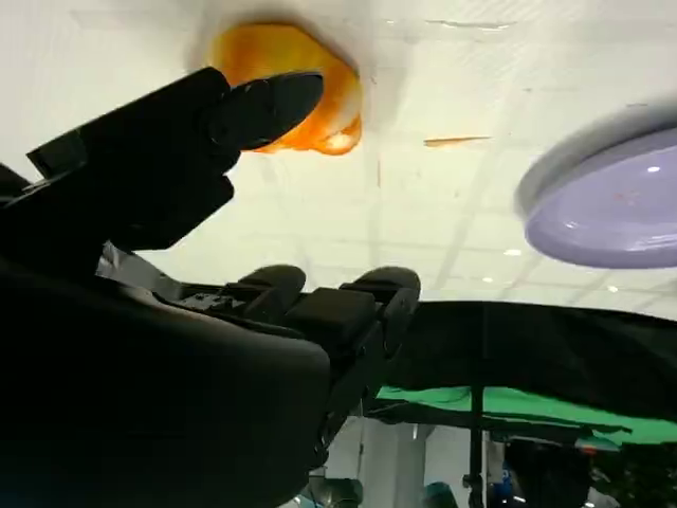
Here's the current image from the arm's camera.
Which is the closer of the two, point (438,264) or point (565,258)? Answer in a sentence.
Comparing point (438,264) with point (565,258), the nearer to the camera is point (565,258).

What's the camera's distance to the plate @ (614,202)? Answer in a sentence.
The distance from the camera to the plate @ (614,202) comes out to 324 millimetres.

is point (659,252) closer than 500 millimetres to the camera
Reply YES or NO.
YES

If I'm looking through this camera, how far away is point (455,266)? Answer in a sentence.
The scene depth at point (455,266) is 489 millimetres.

From the camera, how far is point (623,472)? Answer in a sentence.
Relative to the camera, point (623,472) sits at a depth of 3466 millimetres.

From the camera, how far is point (308,43)? Answer in a sentence.
Relative to the camera, point (308,43) sits at a depth of 206 millimetres.

